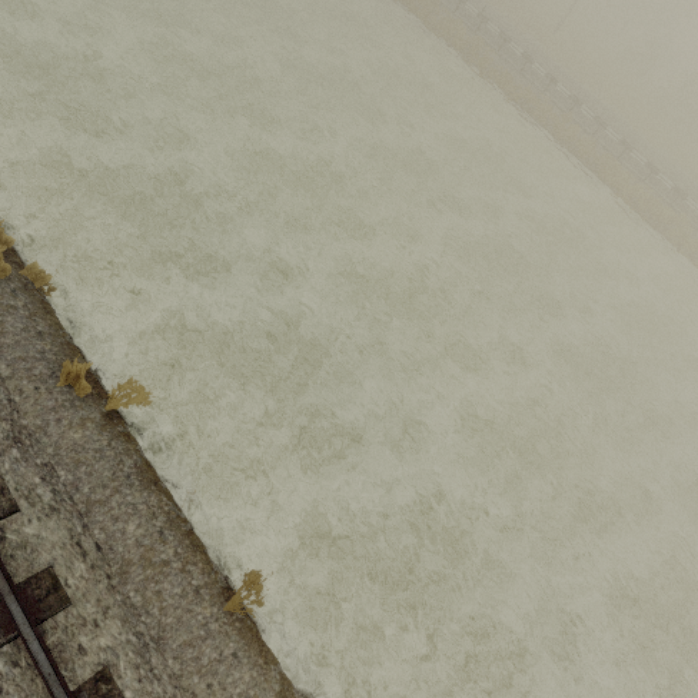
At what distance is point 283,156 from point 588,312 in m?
12.2

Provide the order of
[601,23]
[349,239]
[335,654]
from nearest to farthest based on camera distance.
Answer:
[335,654] < [349,239] < [601,23]

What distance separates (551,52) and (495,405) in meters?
35.0

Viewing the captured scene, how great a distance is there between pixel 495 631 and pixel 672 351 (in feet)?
47.6

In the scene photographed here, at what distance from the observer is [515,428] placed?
1218 cm

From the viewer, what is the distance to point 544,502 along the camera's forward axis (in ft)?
36.2

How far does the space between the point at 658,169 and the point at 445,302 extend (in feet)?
67.0

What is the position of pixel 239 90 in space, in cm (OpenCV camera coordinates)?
(-380, -896, 1670)

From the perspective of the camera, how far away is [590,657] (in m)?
9.03

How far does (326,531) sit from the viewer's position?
8652 mm

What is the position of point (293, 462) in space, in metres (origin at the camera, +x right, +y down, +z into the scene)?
(-1.12, 2.34, 9.24)

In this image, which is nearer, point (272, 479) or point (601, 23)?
point (272, 479)

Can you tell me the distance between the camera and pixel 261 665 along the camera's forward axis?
6.16 metres

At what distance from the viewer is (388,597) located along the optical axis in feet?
27.4

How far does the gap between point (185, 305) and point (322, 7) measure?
68.4 feet

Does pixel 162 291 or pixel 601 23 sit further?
pixel 601 23

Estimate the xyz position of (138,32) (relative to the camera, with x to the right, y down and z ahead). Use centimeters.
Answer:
(-709, -1061, 1632)

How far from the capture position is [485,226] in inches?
697

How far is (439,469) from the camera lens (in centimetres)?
1050

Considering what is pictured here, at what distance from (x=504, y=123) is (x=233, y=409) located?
74.3 ft

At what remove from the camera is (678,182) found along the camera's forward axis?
28519 mm

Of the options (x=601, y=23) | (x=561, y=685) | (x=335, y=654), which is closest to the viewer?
(x=335, y=654)

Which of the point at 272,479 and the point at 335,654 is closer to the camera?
the point at 335,654
